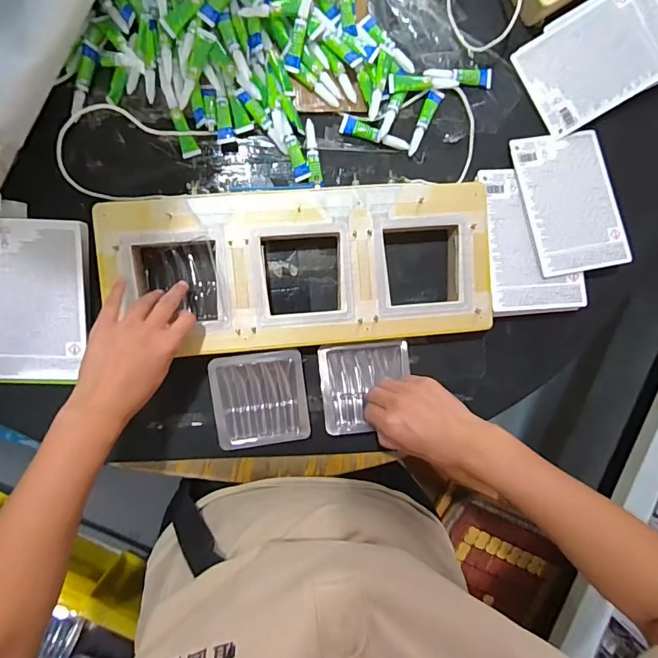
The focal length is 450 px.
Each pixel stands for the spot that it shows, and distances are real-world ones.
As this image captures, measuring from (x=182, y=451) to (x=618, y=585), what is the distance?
1.442 feet

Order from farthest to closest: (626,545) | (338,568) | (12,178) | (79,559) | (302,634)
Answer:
(79,559)
(12,178)
(626,545)
(338,568)
(302,634)

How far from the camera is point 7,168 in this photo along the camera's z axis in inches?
17.81

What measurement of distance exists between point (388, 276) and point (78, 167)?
14.39 inches

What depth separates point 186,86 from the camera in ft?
1.589

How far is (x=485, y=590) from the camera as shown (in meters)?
0.713

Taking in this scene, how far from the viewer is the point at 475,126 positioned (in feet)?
1.750

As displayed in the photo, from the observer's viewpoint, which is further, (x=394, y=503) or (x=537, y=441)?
(x=537, y=441)

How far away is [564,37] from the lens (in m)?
0.527

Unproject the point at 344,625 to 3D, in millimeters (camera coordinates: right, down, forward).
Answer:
(9, 174, 263)

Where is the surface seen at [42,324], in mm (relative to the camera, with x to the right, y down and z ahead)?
(-310, -5, 484)

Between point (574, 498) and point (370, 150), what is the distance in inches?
16.36

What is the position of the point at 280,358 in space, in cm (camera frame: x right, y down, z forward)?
(-5.5, 3.4, 50.9)

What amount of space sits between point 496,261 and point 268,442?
34.0 cm

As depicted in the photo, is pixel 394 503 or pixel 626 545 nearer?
pixel 626 545

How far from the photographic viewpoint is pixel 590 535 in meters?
0.376

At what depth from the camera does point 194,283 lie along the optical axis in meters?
0.492

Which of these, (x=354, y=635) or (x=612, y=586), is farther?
(x=612, y=586)

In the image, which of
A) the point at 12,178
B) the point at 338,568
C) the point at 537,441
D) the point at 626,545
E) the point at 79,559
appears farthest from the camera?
the point at 537,441

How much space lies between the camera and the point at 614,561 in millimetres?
365

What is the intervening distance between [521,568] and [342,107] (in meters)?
0.741

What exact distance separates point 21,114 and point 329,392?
0.419 metres

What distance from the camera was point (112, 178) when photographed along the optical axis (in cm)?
50.9
